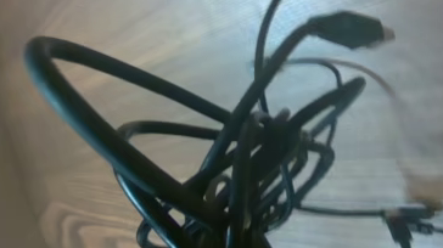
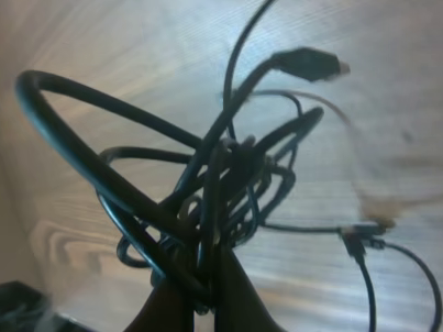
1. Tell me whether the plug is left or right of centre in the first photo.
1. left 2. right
2
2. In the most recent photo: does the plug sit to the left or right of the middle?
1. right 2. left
1
